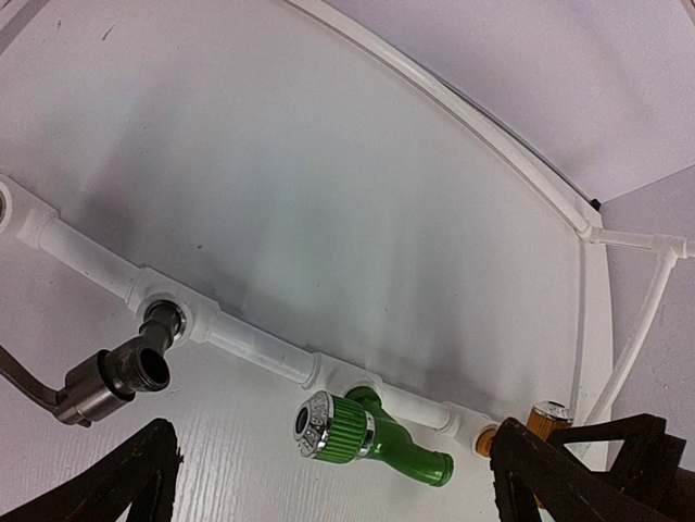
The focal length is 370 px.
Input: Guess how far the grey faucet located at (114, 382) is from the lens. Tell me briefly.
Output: Close to 12.7 centimeters.
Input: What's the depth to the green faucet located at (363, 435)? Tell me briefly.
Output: It's about 17.4 centimeters away.
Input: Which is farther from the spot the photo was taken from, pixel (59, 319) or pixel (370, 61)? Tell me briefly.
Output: It would be pixel (370, 61).
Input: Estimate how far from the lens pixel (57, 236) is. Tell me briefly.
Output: Roughly 21.1 centimeters.
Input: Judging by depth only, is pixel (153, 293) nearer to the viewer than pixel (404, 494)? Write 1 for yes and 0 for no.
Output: 1
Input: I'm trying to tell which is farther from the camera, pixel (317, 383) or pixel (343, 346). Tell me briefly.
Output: I'd go with pixel (343, 346).
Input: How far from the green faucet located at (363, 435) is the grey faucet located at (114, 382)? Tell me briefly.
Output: 12.2 centimeters
